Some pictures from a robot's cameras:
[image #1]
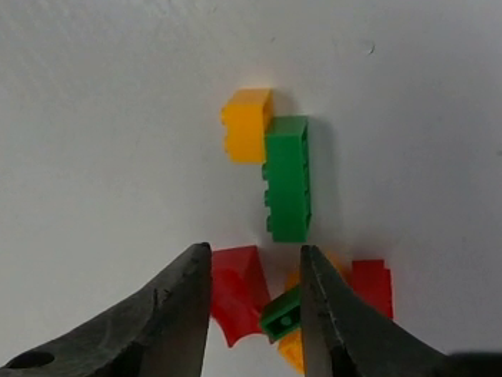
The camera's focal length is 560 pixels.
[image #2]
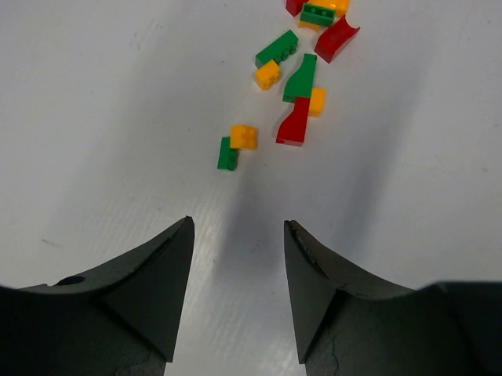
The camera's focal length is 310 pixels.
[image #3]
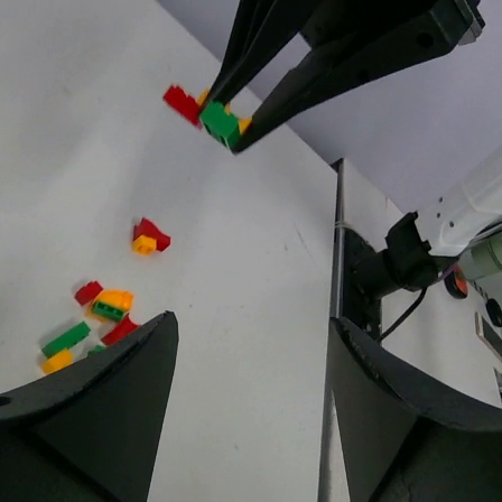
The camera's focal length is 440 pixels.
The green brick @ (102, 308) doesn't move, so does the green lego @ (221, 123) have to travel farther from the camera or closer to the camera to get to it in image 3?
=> farther
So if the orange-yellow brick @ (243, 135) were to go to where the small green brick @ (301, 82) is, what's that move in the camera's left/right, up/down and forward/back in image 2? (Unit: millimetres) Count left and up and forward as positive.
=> -40, 37, -1
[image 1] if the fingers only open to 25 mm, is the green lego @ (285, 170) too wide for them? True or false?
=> false
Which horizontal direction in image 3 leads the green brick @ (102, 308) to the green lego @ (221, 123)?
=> right
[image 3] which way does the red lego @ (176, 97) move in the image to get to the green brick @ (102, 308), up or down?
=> down
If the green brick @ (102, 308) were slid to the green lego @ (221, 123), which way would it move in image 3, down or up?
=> up
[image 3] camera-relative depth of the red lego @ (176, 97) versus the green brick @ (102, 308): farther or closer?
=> closer
